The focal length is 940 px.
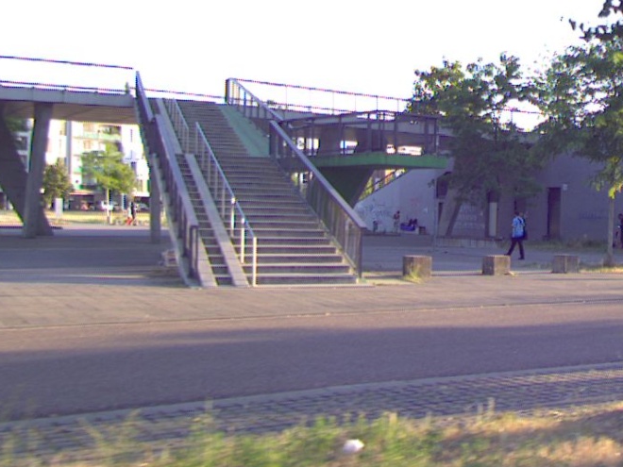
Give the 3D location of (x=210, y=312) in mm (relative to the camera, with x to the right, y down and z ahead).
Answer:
(-1469, 1135, 14446)

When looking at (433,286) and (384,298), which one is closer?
(384,298)

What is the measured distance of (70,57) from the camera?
4139 cm

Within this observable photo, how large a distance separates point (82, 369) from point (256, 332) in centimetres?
310

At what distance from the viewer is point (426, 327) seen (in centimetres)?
1315

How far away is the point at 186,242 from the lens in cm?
2070

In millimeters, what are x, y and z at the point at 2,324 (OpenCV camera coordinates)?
(-3989, 1139, 13138)

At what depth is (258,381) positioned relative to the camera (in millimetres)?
9256

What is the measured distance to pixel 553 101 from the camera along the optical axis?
1153 inches

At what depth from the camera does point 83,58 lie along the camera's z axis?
137 feet

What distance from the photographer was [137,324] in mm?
13070

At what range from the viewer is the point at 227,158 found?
2890cm

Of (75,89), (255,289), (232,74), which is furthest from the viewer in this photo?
(232,74)

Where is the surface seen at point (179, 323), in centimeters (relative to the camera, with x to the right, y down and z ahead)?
(-175, 118, 1327)

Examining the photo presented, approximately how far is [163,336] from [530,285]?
9756 millimetres

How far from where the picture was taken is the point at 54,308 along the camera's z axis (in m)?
14.8

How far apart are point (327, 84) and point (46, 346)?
36574 millimetres

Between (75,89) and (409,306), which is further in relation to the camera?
(75,89)

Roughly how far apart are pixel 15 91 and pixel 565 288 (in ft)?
93.2

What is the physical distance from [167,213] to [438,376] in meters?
15.1

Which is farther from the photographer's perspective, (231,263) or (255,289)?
(231,263)

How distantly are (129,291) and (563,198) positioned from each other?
39.6 m

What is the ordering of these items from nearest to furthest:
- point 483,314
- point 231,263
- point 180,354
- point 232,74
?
point 180,354
point 483,314
point 231,263
point 232,74
